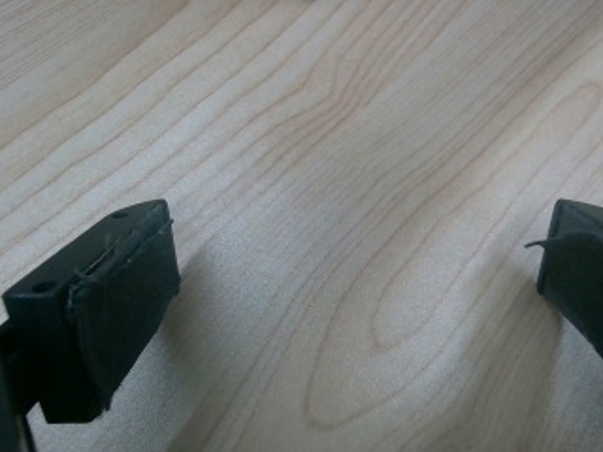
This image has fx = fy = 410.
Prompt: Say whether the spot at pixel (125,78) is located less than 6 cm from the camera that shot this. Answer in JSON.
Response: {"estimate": false}

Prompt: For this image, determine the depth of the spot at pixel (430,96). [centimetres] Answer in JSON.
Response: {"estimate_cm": 12.4}

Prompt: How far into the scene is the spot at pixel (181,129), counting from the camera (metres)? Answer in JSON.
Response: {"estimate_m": 0.125}

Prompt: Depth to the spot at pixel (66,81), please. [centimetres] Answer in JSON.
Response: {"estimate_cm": 13.5}

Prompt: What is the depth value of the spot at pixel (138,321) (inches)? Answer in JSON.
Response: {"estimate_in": 3.0}

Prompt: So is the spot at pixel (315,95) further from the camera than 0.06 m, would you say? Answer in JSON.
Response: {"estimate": true}

